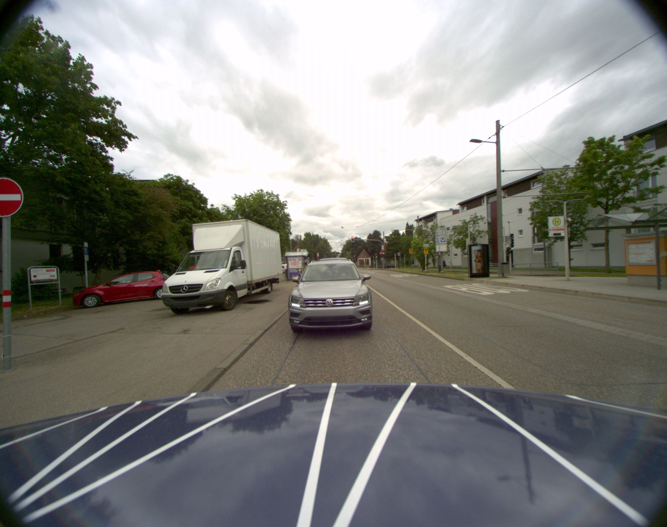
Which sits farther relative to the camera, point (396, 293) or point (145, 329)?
point (396, 293)

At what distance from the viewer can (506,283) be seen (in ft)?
41.3

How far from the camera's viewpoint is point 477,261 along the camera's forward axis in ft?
53.2

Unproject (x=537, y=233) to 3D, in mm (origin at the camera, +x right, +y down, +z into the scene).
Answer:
(20536, -3294, 23784)

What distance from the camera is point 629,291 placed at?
27.7 ft

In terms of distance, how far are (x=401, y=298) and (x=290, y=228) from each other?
44.7 meters

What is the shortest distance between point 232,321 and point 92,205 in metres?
13.8

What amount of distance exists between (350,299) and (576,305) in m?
8.29

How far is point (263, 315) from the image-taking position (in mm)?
7731

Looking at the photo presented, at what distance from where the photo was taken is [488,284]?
13508 mm

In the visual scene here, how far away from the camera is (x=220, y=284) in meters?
7.52

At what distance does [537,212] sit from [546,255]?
19.1ft

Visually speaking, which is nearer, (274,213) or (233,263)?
(233,263)

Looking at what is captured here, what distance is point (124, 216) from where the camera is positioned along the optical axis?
13.0 m

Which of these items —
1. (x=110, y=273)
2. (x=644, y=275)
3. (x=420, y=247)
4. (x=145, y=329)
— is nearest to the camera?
(x=145, y=329)

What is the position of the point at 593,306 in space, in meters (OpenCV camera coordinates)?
(8.13, 1.27, 7.36)

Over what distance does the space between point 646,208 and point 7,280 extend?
44.2m

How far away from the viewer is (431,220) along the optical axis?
4833cm

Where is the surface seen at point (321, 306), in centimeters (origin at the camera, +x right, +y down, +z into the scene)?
(-27, 78, 459)

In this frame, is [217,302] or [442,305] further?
[442,305]

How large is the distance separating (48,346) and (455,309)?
10.9 m

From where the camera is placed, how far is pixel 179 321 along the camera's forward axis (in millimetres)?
7233

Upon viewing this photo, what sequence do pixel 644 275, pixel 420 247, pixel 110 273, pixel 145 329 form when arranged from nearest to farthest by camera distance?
pixel 145 329, pixel 644 275, pixel 110 273, pixel 420 247
